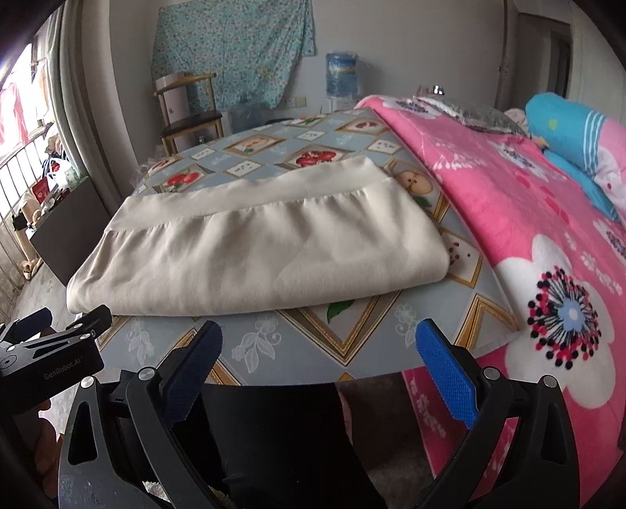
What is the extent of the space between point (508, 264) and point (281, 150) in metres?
0.494

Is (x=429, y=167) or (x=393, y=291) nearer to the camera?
(x=393, y=291)

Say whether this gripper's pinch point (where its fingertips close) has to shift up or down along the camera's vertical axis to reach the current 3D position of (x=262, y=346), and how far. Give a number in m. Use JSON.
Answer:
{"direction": "down", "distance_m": 0.044}

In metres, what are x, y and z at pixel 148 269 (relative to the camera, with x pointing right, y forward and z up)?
(-0.202, 0.231, -0.014)

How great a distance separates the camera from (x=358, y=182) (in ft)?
1.022

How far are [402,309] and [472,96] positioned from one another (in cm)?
263.2

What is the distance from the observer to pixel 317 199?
0.286 meters

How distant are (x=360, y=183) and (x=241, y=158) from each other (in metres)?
0.316

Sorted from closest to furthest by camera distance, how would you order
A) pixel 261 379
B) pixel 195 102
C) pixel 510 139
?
pixel 261 379 → pixel 510 139 → pixel 195 102

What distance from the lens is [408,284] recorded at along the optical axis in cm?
21.4

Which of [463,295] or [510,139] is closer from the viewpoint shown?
[463,295]

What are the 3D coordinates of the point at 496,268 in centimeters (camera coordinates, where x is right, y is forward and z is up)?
(24.2, 26.4, -1.6)

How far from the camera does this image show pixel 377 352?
196 mm

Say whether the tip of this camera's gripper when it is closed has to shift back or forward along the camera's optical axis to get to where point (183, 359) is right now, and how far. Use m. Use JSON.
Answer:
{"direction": "back", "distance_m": 0.056}

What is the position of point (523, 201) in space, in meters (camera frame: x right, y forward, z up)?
(0.359, 0.301, 0.098)

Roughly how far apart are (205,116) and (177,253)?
140.8cm

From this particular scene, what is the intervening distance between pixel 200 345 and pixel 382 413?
2.046 ft

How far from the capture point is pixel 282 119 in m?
1.714

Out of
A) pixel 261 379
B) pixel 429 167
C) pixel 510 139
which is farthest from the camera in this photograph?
pixel 510 139

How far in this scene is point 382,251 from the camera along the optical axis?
0.775 feet

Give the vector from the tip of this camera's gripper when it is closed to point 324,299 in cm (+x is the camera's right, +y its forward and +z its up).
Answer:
(0.3, 8.1, -0.1)

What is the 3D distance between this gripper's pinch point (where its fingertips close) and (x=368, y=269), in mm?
98

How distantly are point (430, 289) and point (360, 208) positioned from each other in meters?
0.127

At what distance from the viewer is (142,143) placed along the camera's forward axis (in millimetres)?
1249

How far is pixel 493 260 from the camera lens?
0.272 m

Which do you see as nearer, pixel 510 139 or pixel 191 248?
pixel 191 248

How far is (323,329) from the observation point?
21.2 cm
